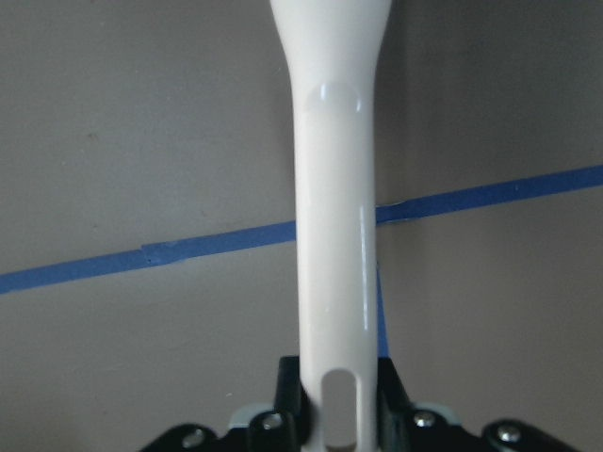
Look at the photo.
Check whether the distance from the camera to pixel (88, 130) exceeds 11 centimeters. yes
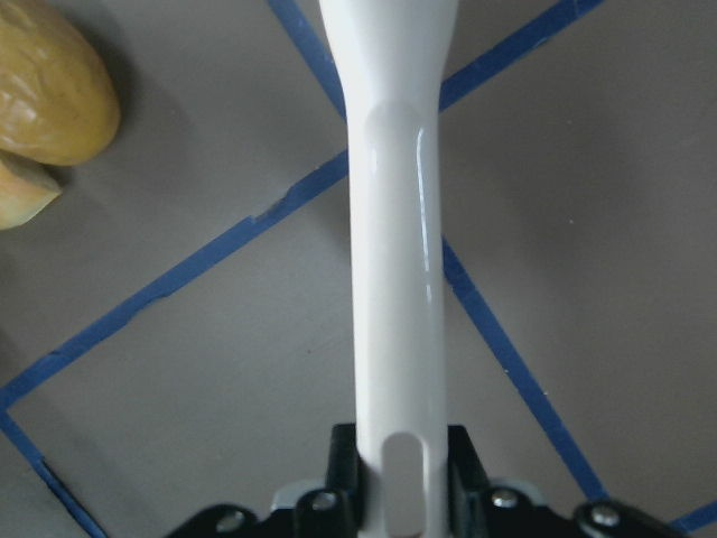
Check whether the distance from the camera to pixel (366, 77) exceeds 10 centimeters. yes
